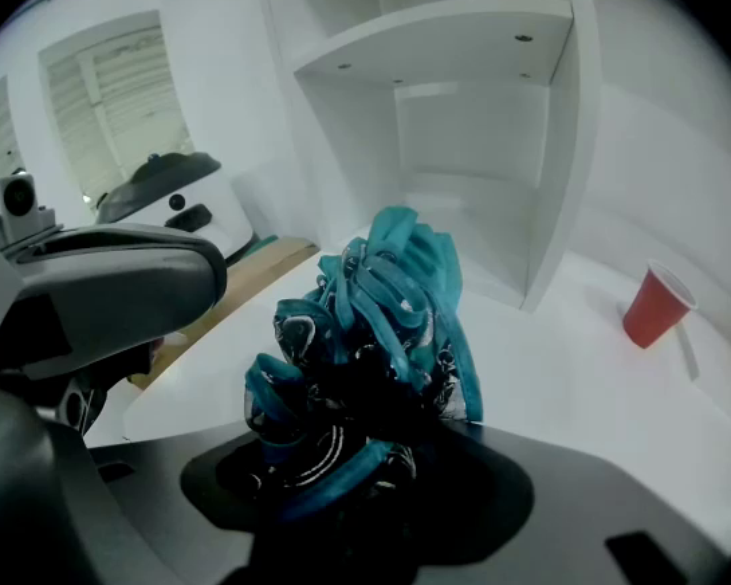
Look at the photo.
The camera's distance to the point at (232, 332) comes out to 8.2 in.
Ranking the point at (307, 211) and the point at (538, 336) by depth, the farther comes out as the point at (307, 211).
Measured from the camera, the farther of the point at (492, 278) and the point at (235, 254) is the point at (235, 254).
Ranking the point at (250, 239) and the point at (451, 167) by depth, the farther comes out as the point at (250, 239).
